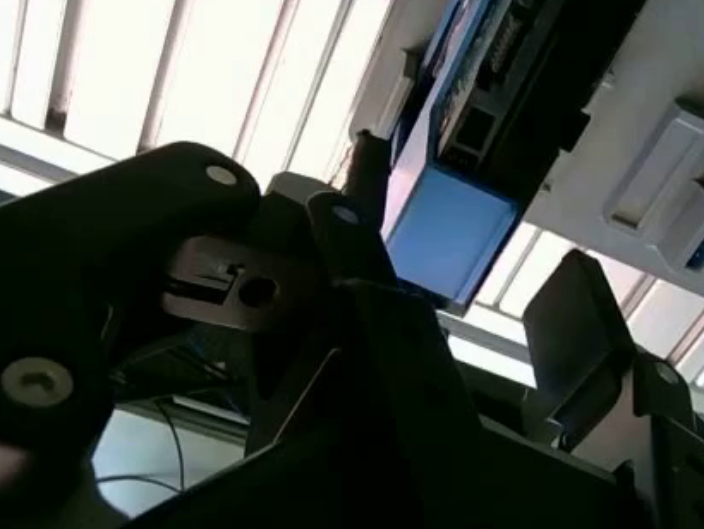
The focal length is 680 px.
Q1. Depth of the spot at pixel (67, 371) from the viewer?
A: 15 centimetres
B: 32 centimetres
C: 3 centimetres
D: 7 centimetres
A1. D

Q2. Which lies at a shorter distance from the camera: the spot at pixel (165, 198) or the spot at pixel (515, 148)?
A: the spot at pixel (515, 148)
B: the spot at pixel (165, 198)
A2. B

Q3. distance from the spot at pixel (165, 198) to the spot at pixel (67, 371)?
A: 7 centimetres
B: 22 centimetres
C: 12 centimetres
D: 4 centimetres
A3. D

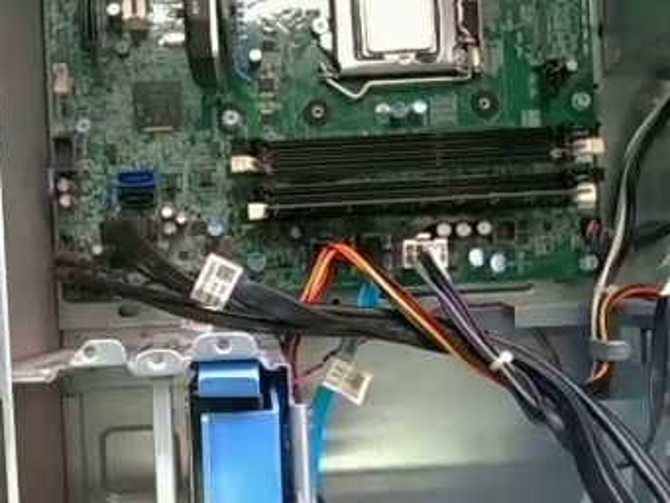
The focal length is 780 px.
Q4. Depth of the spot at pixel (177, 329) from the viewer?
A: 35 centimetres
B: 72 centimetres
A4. A

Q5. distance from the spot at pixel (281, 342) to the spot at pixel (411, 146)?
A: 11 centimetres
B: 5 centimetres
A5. A

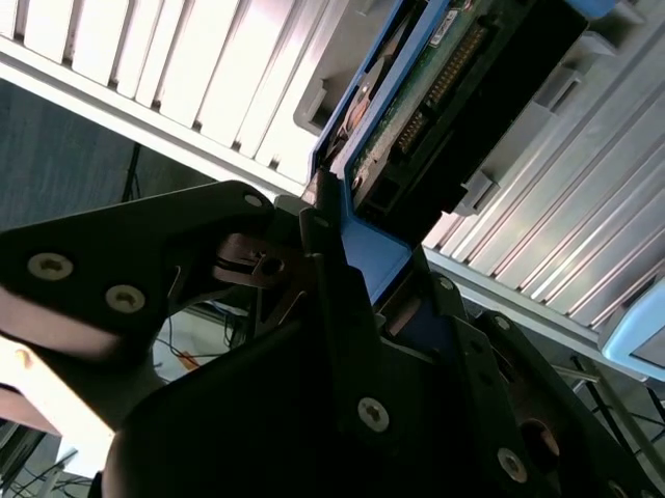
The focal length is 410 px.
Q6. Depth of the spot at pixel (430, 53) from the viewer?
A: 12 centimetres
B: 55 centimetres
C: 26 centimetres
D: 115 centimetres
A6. A

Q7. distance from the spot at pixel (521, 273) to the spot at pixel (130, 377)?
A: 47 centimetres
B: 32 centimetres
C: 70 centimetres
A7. A

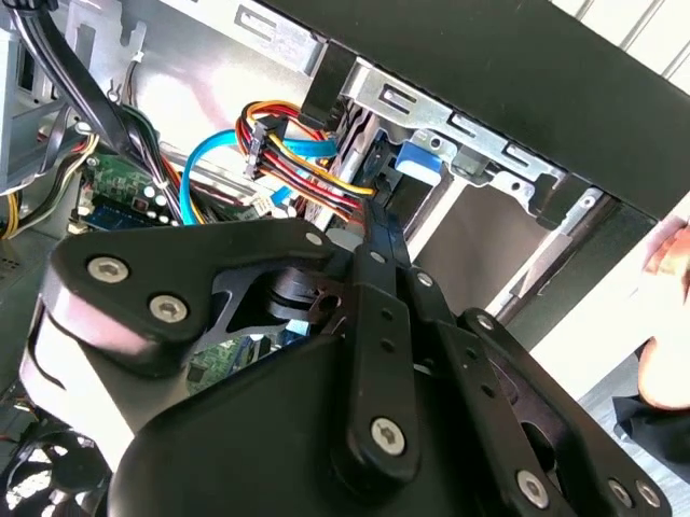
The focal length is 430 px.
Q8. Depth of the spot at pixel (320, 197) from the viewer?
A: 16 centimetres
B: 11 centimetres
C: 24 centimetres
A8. A

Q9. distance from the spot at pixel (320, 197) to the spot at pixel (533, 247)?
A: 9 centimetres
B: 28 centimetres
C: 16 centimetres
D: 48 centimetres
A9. A

